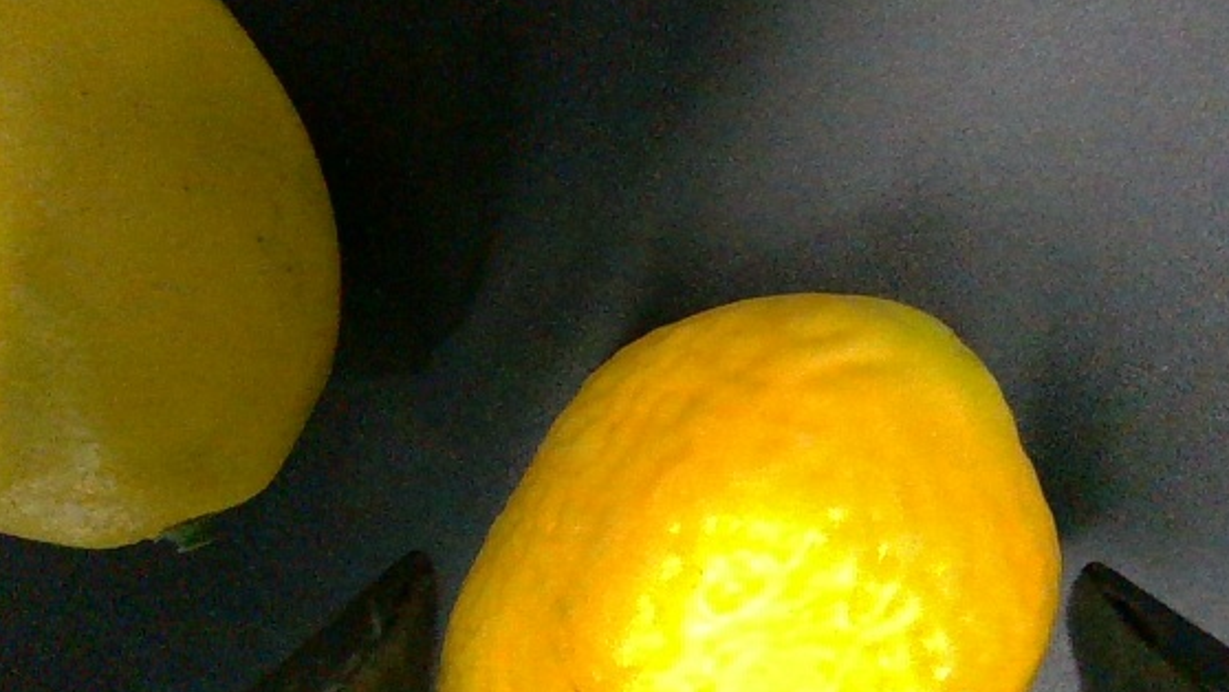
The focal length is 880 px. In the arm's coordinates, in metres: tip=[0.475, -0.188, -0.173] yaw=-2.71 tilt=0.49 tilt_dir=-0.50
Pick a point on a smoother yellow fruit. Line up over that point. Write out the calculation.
Smoother yellow fruit: at (131, 230)
Going straight down, the gripper lands at: (750, 590)
Offset right in the picture ≈ -0.054 m
Offset up in the picture ≈ 0.039 m
Picture right, in the arm's axes = (cos(yaw), sin(yaw)) = (cos(-2.71), sin(-2.71)) = (-0.908, -0.418)
Picture up, in the arm's axes = (-sin(yaw), cos(yaw)) = (0.418, -0.908)
Move = offset right * picture right + offset up * picture up = -0.054 * (-0.908, -0.418) + 0.039 * (0.418, -0.908) = (0.065, -0.013) m
New position = tip + move = (0.475, -0.188) + (0.065, -0.013) = (0.540, -0.201) m
Distance to move = sqrt(0.065^2 + (-0.013)^2) = 0.066 m
Lined up already (within 0.02 m)? 0.066 >= 0.02, so no
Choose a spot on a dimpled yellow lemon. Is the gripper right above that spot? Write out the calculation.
Dimpled yellow lemon: at (747, 519)
Going straight down, the gripper lands at: (750, 590)
Offset right in the picture ≈ 0.006 m
Offset up in the picture ≈ 0.017 m
Picture right, in the arm's axes = (cos(yaw), sin(yaw)) = (cos(-2.71), sin(-2.71)) = (-0.908, -0.418)
Picture up, in the arm's axes = (-sin(yaw), cos(yaw)) = (0.418, -0.908)
Move = offset right * picture right + offset up * picture up = 0.006 * (-0.908, -0.418) + 0.017 * (0.418, -0.908) = (0.002, -0.018) m
New position = tip + move = (0.475, -0.188) + (0.002, -0.018) = (0.477, -0.206) m
Distance to move = sqrt(0.002^2 + (-0.018)^2) = 0.018 m
Lined up (within 0.02 m)? 0.018 < 0.02, so yes
